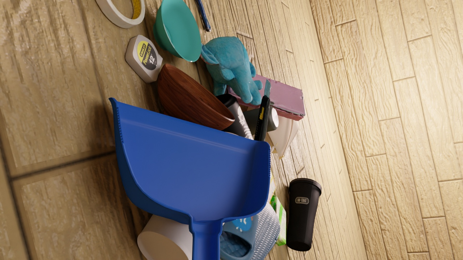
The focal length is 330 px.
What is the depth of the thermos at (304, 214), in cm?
103.5
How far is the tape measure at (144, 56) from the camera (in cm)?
53.4
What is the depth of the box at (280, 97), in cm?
84.5
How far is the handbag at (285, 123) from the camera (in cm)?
92.9
